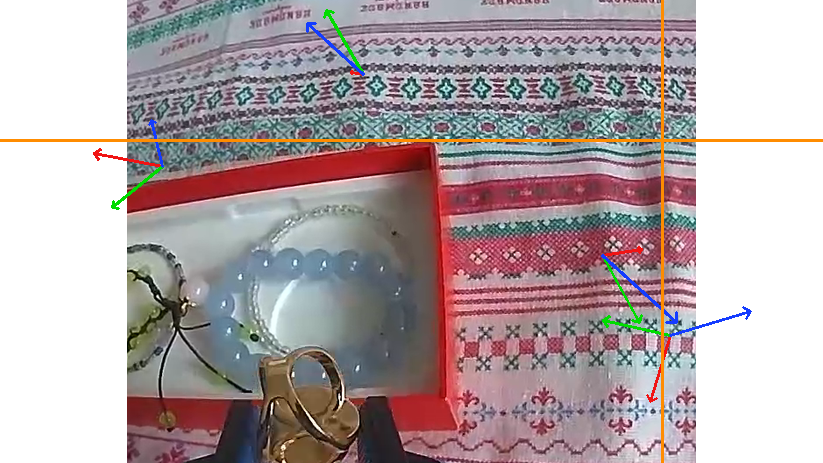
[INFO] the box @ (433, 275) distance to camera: 183 mm.
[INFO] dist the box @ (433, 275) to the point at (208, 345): 87 mm.
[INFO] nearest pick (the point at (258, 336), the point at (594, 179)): The point at (258, 336).
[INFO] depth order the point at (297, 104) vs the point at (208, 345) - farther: The point at (297, 104).
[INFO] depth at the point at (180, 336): 192 mm.
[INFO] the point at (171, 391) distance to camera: 183 mm.
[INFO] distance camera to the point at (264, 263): 198 mm.
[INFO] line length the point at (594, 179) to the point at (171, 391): 196 mm.
